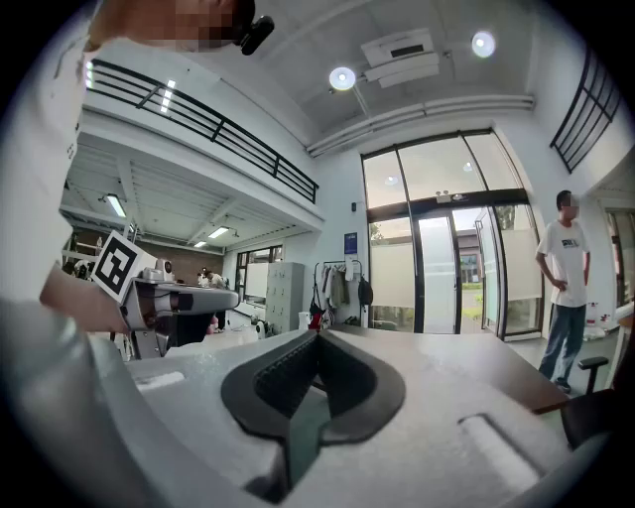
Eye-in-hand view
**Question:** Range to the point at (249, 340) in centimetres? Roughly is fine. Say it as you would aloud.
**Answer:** two hundred ninety-four centimetres

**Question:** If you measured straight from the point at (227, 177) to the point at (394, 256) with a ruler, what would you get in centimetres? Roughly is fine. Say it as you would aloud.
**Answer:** three hundred ten centimetres

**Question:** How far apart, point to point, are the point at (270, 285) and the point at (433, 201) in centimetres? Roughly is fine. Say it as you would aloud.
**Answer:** three hundred ninety-seven centimetres

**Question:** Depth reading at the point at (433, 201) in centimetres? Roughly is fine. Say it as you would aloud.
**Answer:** two hundred thirty-six centimetres

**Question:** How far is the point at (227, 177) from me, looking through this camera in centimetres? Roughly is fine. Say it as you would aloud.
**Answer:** one hundred seventy centimetres

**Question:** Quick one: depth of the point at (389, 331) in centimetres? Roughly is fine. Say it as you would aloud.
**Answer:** ninety-seven centimetres

